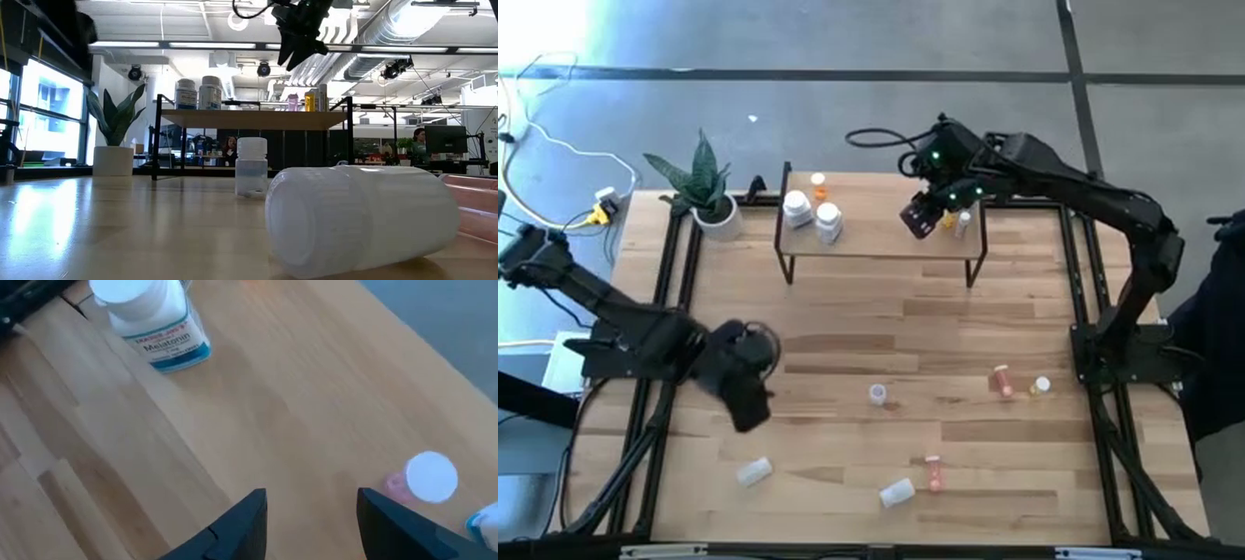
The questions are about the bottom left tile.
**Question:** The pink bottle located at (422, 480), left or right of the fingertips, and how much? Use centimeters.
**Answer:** 5.9 cm right, approximately.

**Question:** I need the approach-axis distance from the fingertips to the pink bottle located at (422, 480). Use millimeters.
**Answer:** Around 45 mm forward.

